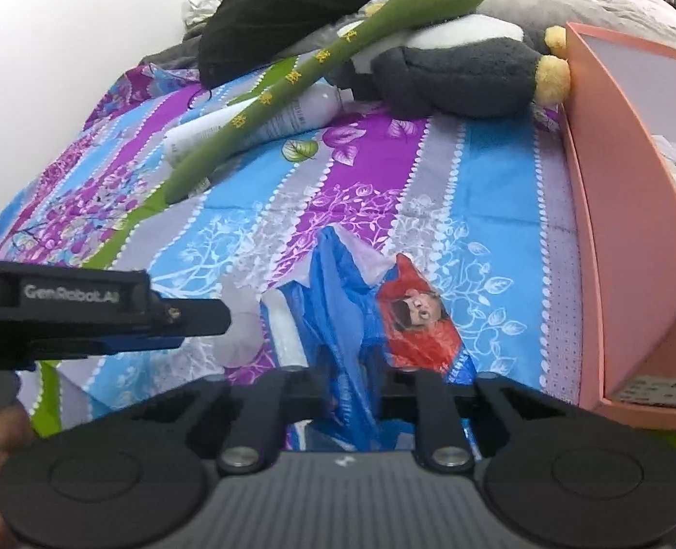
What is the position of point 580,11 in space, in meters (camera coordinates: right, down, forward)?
(0.402, -0.438, 0.371)

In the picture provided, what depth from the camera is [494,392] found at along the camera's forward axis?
0.256 ft

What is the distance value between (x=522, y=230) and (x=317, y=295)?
0.540 feet

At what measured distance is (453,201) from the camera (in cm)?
27.1

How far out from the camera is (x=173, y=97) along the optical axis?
1.975 ft

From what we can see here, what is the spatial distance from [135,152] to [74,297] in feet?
1.673

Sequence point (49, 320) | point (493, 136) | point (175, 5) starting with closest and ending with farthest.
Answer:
point (49, 320)
point (493, 136)
point (175, 5)

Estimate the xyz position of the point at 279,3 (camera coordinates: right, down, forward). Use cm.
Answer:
(-10.5, -46.5, 48.3)

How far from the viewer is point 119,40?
3.752 feet

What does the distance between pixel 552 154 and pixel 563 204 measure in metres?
0.074

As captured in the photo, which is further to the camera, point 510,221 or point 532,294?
point 510,221

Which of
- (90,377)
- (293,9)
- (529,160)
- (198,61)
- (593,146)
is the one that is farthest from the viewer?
(198,61)

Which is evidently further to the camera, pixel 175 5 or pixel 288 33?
pixel 175 5

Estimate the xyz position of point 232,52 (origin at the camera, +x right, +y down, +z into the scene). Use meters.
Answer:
(-0.197, -0.407, 0.549)

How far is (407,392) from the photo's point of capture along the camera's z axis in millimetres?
91

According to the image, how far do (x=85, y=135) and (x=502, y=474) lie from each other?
0.874 m

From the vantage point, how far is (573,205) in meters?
0.242

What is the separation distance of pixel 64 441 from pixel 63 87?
1.589m

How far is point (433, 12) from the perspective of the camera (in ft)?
0.965

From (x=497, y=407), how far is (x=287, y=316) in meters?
0.115

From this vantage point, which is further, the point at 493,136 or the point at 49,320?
the point at 493,136

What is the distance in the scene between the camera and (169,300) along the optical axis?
0.158m

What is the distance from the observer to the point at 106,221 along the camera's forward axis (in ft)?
1.224
